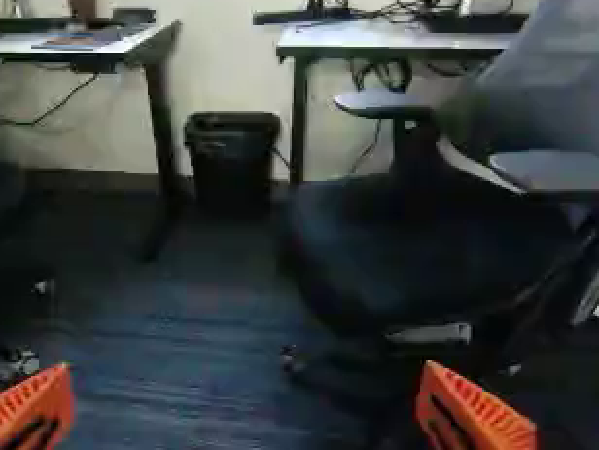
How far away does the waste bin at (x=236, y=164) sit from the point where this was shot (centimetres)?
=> 182.9 cm
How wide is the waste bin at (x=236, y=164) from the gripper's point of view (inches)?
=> 12.6 in
